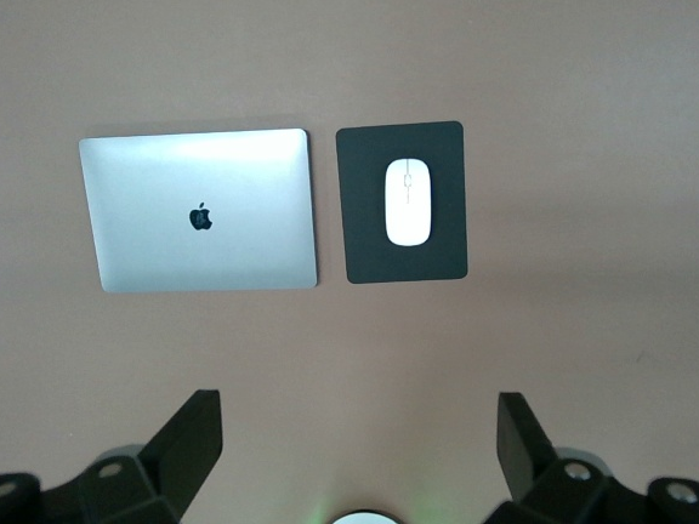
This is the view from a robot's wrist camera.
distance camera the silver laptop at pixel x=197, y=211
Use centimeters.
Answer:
around 62.3 centimeters
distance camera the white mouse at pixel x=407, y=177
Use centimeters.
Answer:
around 61.0 centimeters
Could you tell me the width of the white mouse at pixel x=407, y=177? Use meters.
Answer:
around 0.059 meters
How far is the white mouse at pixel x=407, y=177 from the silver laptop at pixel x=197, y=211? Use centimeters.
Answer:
around 28.2 centimeters
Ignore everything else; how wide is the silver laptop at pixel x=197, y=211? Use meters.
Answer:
around 0.212 meters
